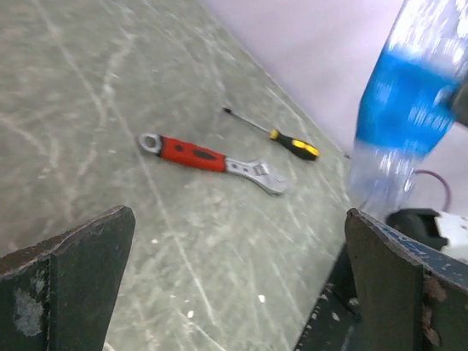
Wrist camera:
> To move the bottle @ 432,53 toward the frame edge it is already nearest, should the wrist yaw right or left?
left
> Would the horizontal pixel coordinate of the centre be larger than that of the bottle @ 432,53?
no
